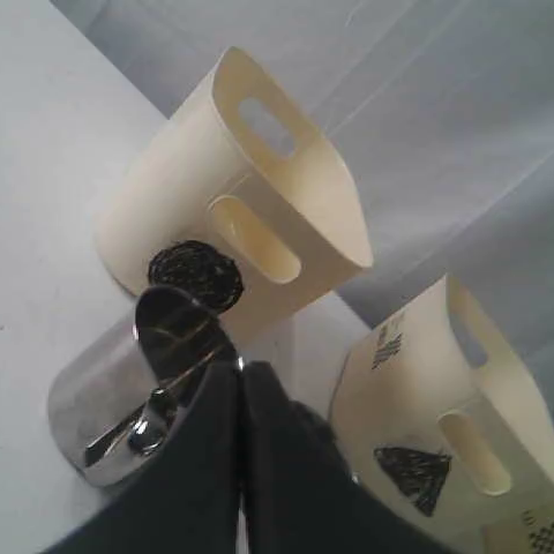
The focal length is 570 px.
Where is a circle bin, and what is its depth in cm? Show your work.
Position in the image: (218, 216)
Endpoints: (153, 138), (314, 299)
Span in the image = √((314 − 153)² + (299 − 138)²) = 228 px
True span ≈ 16.6 cm
Depth = focal length × true span / span in the image = 570 × 16.6 / 228 = 41.5 cm
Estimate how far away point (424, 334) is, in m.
0.51
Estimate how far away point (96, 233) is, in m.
0.44
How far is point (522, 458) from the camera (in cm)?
46.2
